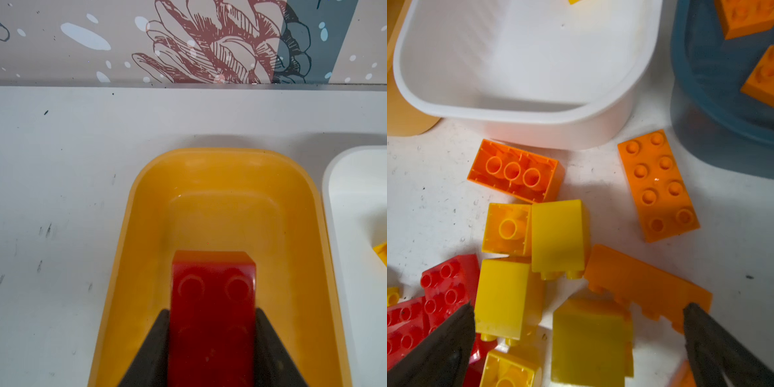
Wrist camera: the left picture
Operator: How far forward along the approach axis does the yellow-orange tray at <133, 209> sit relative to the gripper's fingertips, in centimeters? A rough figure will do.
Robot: Approx. 10 centimeters.
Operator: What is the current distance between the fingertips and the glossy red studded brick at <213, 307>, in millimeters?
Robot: I'd put it at 22 millimeters.
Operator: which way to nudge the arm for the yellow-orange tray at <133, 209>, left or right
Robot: Left, that's it.
